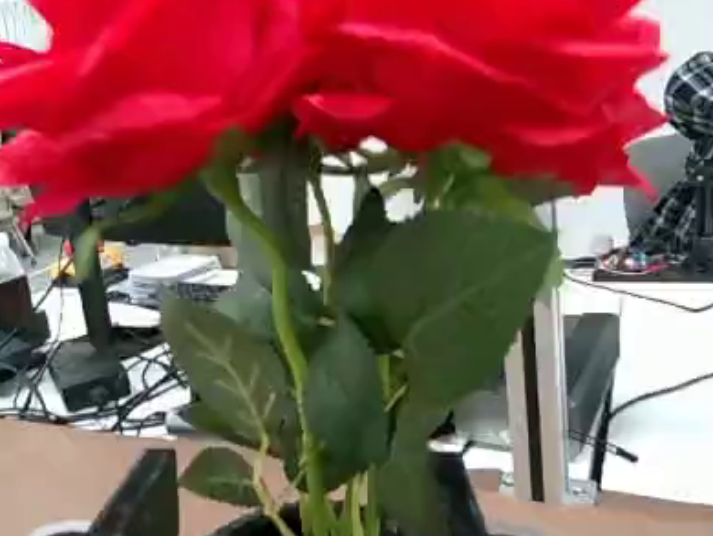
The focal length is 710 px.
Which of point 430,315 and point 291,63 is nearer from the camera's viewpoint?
point 291,63

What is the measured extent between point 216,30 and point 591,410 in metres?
0.620

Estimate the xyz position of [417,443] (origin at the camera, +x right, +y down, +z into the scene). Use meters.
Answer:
(0.020, 0.058, 0.238)

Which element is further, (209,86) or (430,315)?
(430,315)

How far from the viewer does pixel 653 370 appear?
81.8 cm

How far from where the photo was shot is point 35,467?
0.741 m

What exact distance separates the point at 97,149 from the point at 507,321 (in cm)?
12.4

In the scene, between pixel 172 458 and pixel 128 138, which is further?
pixel 128 138

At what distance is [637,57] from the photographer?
7.08 inches

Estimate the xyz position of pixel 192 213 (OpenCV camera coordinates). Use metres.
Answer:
(-0.248, -0.083, 1.069)

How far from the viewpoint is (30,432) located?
828 millimetres

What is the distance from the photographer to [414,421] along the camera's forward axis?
23.3 cm

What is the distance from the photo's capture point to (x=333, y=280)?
0.763 ft

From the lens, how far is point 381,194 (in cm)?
22.6

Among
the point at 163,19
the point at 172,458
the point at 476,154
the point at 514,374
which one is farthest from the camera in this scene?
the point at 514,374

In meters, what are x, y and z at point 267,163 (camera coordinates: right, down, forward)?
(-0.027, -0.031, 0.212)

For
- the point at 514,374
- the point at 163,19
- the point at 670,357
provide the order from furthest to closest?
the point at 670,357, the point at 514,374, the point at 163,19

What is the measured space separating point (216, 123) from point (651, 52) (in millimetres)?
113

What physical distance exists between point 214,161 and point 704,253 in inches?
43.96

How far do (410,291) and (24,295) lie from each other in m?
1.095

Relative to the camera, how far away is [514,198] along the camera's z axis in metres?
0.212

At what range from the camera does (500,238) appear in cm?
20.1

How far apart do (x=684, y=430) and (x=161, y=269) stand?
1.149m
